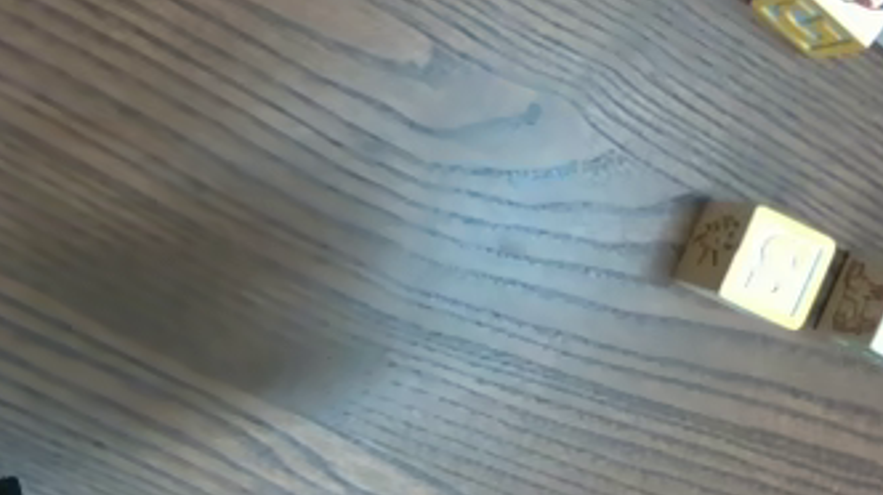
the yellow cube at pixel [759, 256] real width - 4.2 centimetres
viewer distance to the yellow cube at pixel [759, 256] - 26.1 centimetres
